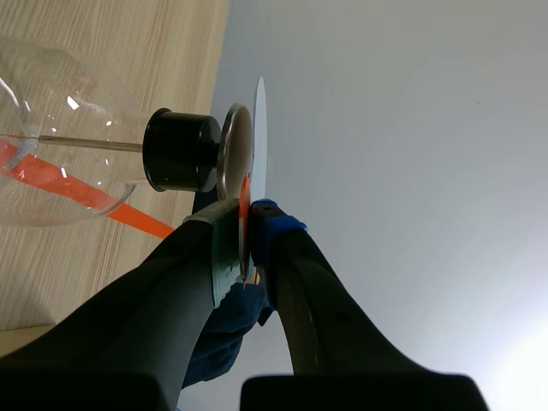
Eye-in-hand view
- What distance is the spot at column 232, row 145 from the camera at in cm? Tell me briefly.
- Around 14.4 cm.
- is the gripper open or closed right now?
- closed on something
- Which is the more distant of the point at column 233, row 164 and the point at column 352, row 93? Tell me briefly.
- That's the point at column 352, row 93.
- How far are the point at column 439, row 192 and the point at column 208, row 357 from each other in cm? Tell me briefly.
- Looks like 59.3 cm.
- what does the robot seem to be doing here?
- gripping or moving some thin items
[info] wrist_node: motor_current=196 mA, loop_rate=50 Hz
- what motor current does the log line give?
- the log gives a motor current of 196 mA.
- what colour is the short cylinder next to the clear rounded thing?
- it's black.
